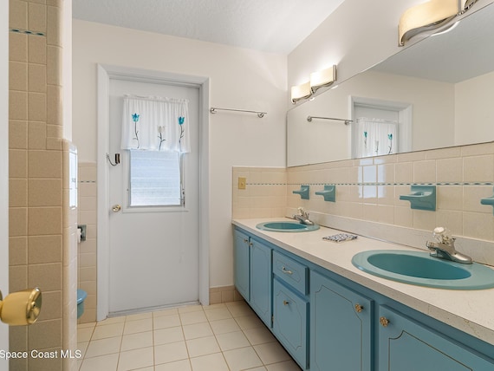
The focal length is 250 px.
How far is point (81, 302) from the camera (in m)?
1.730
